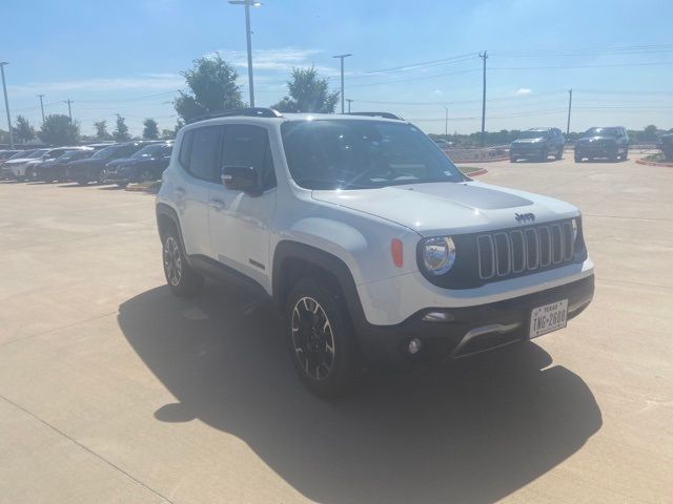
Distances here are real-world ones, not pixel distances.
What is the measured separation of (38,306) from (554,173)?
67.0 feet

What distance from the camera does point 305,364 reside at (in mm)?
3980

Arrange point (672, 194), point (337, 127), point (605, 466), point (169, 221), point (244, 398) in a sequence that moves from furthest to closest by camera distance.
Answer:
point (672, 194)
point (169, 221)
point (337, 127)
point (244, 398)
point (605, 466)

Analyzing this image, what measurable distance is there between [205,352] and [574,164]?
27.4m

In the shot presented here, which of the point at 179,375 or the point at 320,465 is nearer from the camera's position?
the point at 320,465

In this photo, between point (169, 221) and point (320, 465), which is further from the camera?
point (169, 221)

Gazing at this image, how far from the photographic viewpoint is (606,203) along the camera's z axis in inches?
532

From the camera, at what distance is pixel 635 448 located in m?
3.25

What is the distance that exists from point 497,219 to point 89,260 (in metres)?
6.71

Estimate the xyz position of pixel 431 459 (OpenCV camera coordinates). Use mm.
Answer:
(530, 1157, 3205)

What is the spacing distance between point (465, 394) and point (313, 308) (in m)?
1.22

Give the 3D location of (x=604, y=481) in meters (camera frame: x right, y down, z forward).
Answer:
(1.38, 1.18, 2.96)

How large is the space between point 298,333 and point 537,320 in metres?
1.58

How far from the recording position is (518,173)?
23078 millimetres

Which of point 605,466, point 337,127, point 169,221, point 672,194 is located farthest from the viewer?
point 672,194

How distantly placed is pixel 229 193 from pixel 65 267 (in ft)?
14.3

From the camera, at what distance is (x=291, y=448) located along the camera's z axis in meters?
3.33

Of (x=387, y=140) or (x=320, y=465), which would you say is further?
(x=387, y=140)

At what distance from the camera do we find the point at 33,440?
11.4 ft

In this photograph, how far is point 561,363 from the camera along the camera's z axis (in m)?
4.37

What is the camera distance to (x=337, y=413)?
12.3 feet

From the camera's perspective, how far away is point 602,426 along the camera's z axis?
3.48 meters

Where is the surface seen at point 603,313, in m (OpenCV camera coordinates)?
(2.53, 0.58, 5.46)
